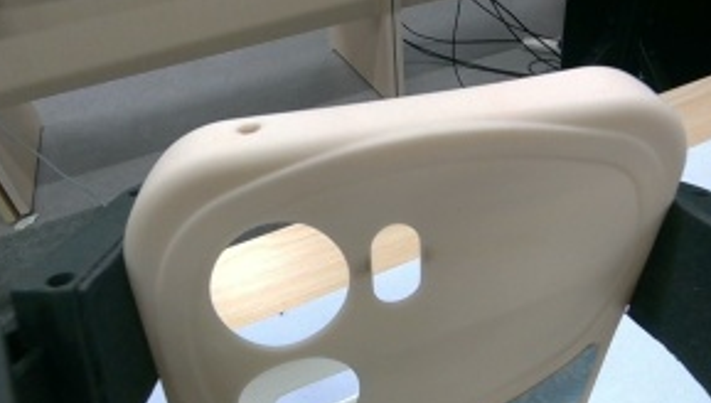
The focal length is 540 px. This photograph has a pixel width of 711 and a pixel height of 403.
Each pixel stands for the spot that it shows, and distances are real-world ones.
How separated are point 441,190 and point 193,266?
0.110ft

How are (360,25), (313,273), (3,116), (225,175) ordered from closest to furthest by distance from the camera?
(225,175) → (313,273) → (3,116) → (360,25)

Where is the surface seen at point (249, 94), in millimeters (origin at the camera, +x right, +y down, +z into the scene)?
(-388, -395, 1952)

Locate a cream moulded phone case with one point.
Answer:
(402, 276)

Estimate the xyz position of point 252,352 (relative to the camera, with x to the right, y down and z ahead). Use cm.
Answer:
(-1.5, 2.2, 7.9)

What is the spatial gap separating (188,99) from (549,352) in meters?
2.025

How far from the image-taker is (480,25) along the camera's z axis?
2.192 m

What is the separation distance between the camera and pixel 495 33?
2.138 metres

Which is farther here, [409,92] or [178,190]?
[409,92]

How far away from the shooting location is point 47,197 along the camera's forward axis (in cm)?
157.9

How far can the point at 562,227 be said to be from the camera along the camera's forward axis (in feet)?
0.256

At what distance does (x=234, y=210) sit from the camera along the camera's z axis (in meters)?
0.067

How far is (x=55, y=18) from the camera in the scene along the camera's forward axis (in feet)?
4.129

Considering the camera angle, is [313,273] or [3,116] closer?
[313,273]

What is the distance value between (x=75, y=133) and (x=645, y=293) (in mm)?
2034

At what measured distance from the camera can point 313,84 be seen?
6.504ft

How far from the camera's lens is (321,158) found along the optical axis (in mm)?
66

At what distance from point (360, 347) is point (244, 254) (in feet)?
1.155
